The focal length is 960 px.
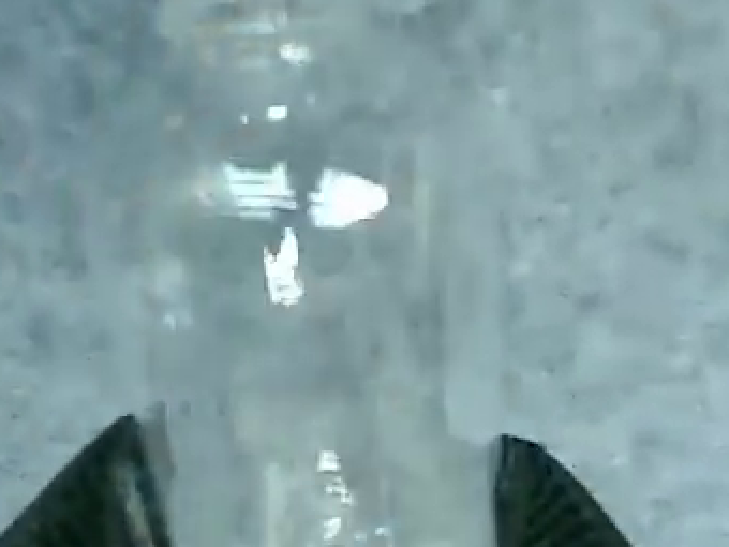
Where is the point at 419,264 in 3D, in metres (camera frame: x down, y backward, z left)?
(-0.001, -0.125, -0.007)

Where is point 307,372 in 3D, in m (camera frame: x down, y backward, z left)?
(0.014, -0.133, 0.008)

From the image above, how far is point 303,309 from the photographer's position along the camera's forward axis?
12.9cm

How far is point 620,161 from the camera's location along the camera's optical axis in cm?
12.4

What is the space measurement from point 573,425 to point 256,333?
49 mm

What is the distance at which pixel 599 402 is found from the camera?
14.1 centimetres

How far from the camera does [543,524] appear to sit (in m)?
0.104

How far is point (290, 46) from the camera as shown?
0.114 meters

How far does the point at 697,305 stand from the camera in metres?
0.133

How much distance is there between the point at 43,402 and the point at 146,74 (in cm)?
5.6

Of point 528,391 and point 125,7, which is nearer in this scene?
point 125,7

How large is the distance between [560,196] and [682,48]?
0.023 metres

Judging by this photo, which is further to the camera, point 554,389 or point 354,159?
point 554,389

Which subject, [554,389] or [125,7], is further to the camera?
[554,389]

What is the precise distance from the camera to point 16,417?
149 millimetres

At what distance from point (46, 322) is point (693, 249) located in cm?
9.2

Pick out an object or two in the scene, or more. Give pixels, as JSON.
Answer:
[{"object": "clear bottle", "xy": [290, 258]}]

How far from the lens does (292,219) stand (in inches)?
4.86
